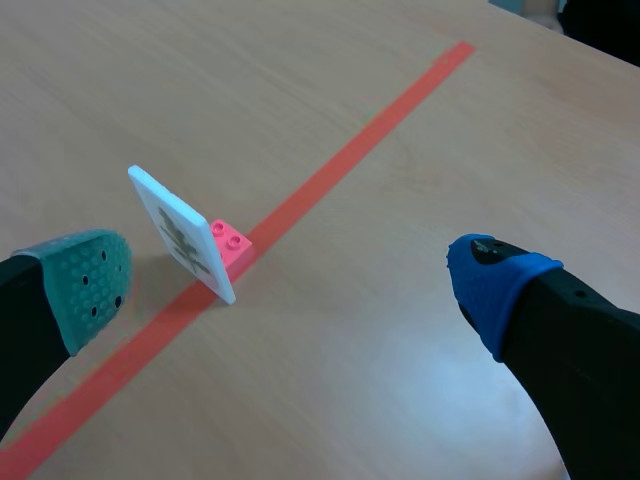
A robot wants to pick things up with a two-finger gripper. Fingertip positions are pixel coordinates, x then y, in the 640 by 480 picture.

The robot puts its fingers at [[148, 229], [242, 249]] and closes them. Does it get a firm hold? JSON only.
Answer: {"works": false, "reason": "slips"}

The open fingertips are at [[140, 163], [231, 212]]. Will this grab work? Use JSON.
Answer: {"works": false, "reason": "slips"}

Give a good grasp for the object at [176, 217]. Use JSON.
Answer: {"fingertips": [[161, 247], [202, 212]]}

